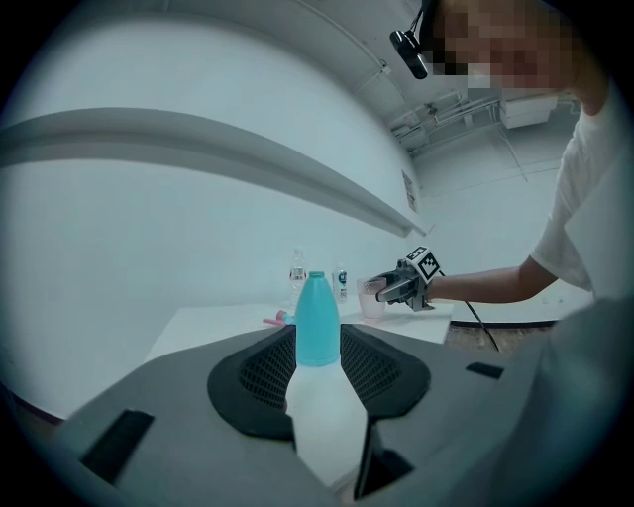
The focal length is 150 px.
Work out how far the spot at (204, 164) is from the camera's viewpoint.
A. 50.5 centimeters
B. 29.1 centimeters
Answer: A
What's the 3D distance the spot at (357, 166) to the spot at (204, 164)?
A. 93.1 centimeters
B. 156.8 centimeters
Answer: A
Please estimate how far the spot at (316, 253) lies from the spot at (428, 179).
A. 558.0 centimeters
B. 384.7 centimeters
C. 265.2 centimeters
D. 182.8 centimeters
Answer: C
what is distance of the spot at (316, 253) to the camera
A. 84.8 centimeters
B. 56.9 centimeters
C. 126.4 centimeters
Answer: A
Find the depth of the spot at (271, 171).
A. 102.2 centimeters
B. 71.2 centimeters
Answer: B
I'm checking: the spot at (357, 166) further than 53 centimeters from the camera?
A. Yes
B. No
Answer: A
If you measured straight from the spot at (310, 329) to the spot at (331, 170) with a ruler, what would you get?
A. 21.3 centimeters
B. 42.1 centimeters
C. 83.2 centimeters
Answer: C
